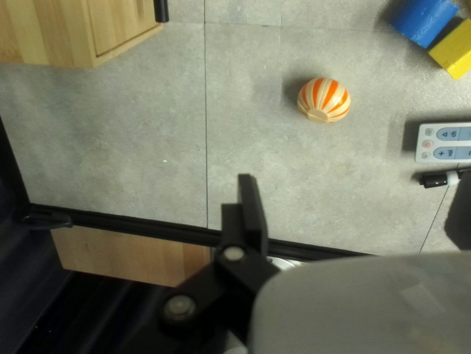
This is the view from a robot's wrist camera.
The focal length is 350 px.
<question>If a pointer landed on the black bar handle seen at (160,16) when it was meant for the orange-striped ball, which direction would correct it, right or left?</question>
<answer>right</answer>
<question>Would a person facing the camera see the orange-striped ball to the right of the black bar handle?</question>
<answer>no</answer>
<question>In a left-right mirrored copy of this photo, which side shows the drawer seen at (123,17), right or left?</question>
<answer>right</answer>
